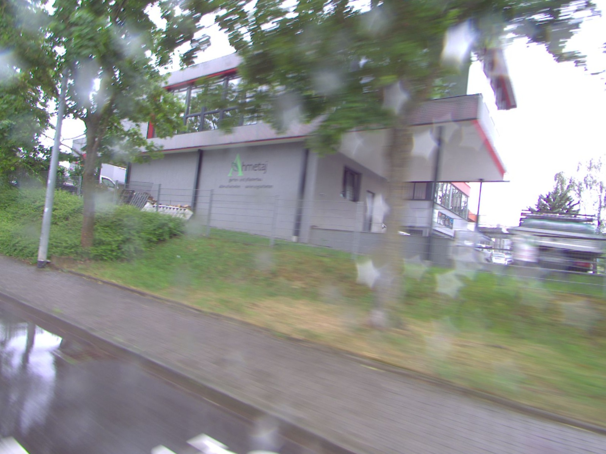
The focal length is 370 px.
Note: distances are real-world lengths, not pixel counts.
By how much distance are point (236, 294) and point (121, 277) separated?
290 centimetres

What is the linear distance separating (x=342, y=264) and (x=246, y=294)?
256 centimetres

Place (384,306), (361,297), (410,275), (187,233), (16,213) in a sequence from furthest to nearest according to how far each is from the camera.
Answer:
(16,213), (187,233), (410,275), (361,297), (384,306)

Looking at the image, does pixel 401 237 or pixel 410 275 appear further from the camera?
pixel 410 275

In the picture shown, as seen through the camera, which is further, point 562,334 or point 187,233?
point 187,233

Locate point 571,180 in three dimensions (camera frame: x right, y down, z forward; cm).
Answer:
(2888, -478, 4226)

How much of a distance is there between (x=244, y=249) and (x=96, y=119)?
5282mm

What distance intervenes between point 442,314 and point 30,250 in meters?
10.1

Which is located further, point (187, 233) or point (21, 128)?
point (187, 233)

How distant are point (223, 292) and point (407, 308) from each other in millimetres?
3745

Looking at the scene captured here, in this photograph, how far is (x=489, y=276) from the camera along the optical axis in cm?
851

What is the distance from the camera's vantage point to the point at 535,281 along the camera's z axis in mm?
8814

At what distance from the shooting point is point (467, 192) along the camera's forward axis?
32582 millimetres

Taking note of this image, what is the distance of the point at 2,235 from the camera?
424 inches

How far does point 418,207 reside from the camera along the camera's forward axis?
25881 mm

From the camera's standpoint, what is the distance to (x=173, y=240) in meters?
11.5

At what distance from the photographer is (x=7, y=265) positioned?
28.3ft

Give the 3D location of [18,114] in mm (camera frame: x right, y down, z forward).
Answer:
(-7029, -2666, 8896)

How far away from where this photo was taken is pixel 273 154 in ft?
47.0

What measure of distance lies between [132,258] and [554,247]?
11458 millimetres

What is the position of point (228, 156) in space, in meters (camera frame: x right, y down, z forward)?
(-3.13, -2.86, 15.65)

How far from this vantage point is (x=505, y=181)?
16121 mm

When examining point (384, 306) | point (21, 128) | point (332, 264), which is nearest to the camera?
point (384, 306)
